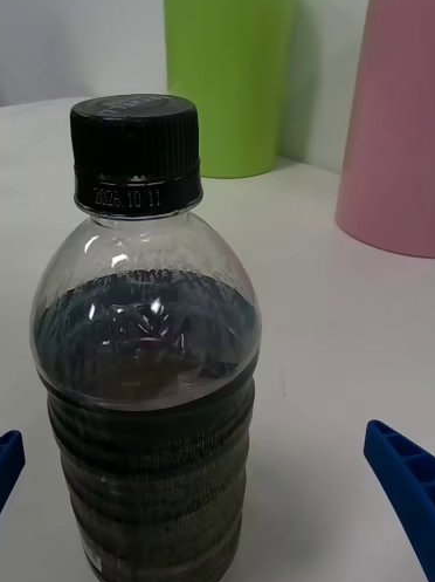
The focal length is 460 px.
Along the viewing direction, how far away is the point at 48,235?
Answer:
45.2 centimeters
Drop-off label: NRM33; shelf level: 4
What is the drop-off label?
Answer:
The drop-off label is NRM33.
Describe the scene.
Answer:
A clear plastic bottle with a black cap and dark contents stands on a white surface. Behind it are a green container and a pink one, both only partly in view. The blue tips of a gripper show at the left and right edges.
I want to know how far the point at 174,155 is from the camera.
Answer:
10.6 centimeters
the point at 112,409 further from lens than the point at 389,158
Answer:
No
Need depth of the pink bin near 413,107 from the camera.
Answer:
38.0 centimeters
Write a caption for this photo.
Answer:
A capped plastic bottle stands between blue gripper fingers on a white surface.
